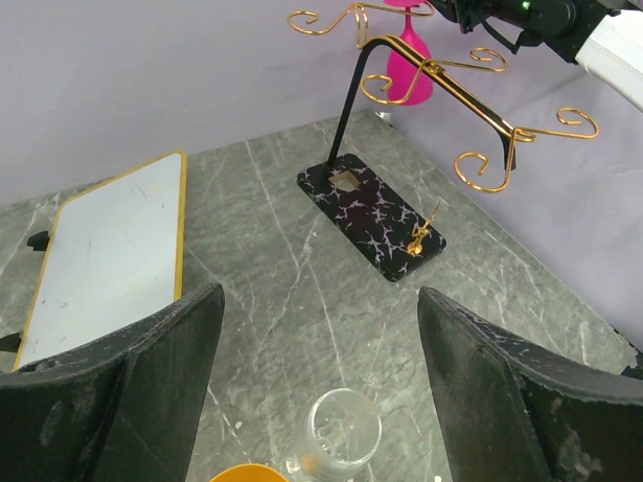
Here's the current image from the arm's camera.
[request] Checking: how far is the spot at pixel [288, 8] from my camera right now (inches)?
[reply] Around 25.2in.
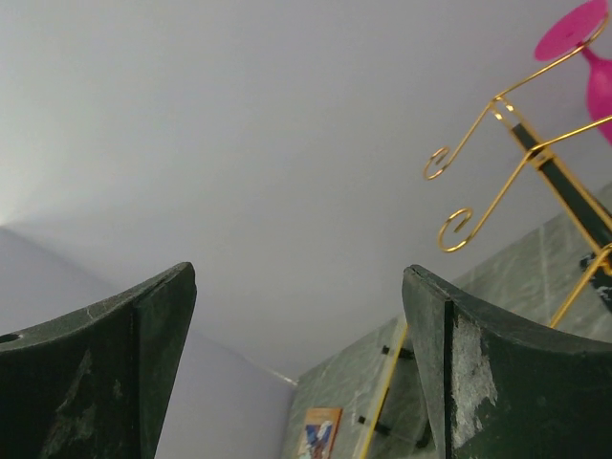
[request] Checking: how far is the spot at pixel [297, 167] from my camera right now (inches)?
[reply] Around 27.1in.
